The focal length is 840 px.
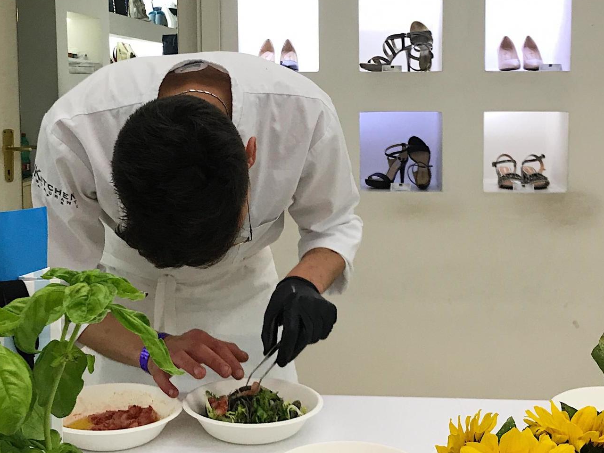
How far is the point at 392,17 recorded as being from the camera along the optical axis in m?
3.29

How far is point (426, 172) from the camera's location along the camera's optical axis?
325cm

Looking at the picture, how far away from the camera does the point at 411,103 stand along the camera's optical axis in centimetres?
318

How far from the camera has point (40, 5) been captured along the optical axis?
3.32 meters

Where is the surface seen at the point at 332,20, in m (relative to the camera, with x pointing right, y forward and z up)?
(0.12, 3.14, 0.78)

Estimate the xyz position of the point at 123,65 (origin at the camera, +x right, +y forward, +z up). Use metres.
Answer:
(-0.39, 1.81, 0.35)

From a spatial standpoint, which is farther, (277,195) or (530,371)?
(530,371)

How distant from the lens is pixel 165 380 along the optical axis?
1.41 m

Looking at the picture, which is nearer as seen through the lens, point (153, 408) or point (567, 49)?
point (153, 408)

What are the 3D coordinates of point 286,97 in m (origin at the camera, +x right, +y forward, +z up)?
(-0.03, 1.83, 0.28)

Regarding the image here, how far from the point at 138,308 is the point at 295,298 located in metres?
0.60

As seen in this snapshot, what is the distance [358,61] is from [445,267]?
0.86m

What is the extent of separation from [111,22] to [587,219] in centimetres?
202

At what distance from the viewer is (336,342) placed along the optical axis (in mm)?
3313

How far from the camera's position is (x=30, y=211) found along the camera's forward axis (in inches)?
33.7

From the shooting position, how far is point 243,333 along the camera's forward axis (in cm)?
202

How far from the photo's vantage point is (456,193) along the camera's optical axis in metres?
3.22

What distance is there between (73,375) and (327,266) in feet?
3.80

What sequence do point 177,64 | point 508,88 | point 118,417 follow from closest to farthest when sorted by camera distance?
point 118,417 < point 177,64 < point 508,88

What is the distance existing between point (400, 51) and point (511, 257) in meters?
0.90

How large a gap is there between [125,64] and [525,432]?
1.48 m

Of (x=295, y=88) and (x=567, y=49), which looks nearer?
(x=295, y=88)

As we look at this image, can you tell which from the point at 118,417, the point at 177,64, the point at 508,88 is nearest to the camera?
the point at 118,417
